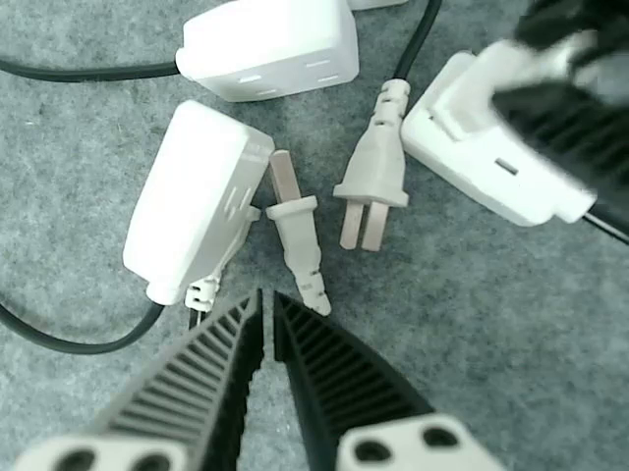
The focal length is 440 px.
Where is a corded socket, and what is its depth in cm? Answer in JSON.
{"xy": [210, 164], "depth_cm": 11.4}
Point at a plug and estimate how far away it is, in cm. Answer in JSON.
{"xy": [374, 174], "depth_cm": 13.1}
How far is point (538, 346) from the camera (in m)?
0.14
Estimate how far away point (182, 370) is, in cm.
9.3
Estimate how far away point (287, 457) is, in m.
0.15
